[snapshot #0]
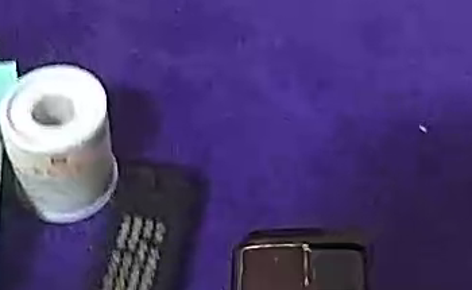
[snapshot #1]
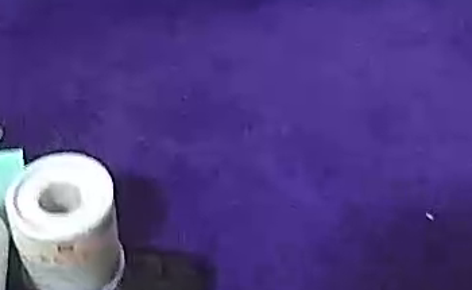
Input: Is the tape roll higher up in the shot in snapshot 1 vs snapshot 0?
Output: no
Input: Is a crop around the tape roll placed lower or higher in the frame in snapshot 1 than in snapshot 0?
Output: lower
